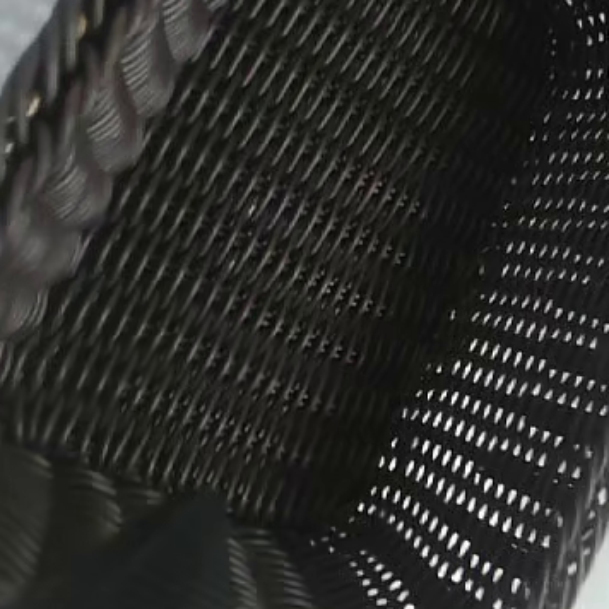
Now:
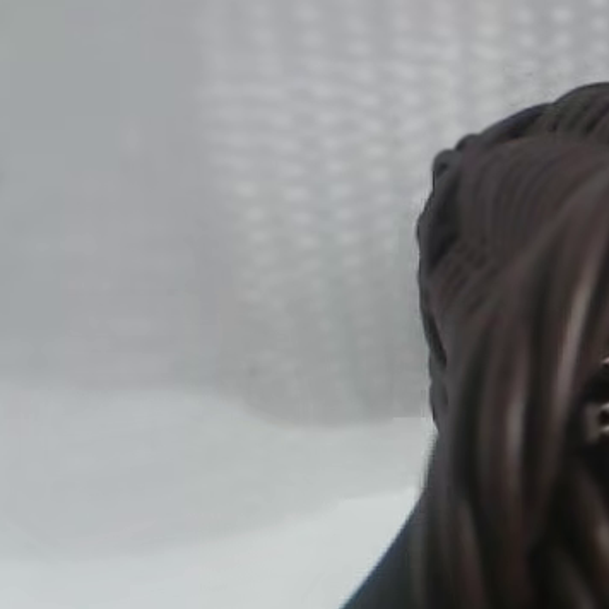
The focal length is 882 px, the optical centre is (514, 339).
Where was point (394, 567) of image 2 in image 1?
on the gripper
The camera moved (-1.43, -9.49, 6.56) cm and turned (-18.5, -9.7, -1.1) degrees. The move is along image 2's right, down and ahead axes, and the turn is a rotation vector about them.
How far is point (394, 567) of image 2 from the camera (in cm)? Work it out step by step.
Same point in image 1: it moves with the camera, so can't triangulate
Depth: about 9.3 cm
